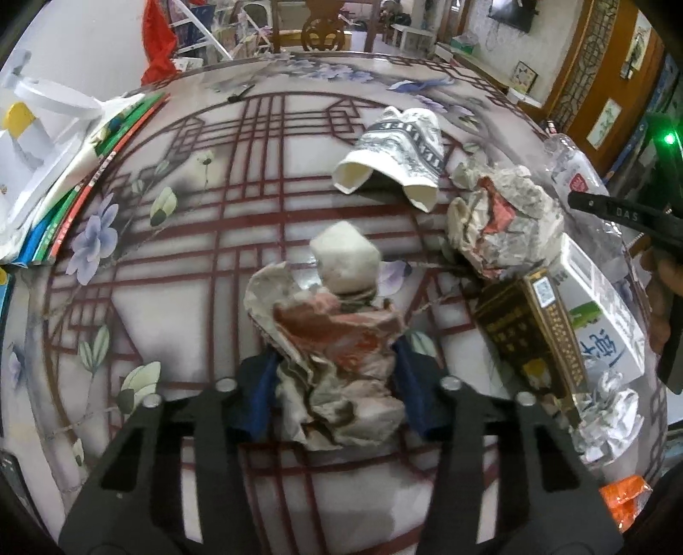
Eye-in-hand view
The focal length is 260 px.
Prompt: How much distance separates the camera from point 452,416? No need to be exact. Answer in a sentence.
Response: Point 452,416 has a depth from the camera of 6 centimeters.

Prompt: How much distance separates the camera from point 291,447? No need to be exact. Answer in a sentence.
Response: Point 291,447 has a depth from the camera of 10 centimeters.

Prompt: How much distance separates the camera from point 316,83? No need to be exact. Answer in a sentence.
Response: Point 316,83 has a depth from the camera of 29 centimeters.

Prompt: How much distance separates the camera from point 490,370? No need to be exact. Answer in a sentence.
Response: Point 490,370 has a depth from the camera of 12 centimeters.

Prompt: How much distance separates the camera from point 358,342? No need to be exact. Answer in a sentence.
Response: Point 358,342 has a depth from the camera of 9 centimeters.

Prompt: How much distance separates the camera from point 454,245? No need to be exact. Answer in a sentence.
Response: Point 454,245 has a depth from the camera of 14 centimeters.

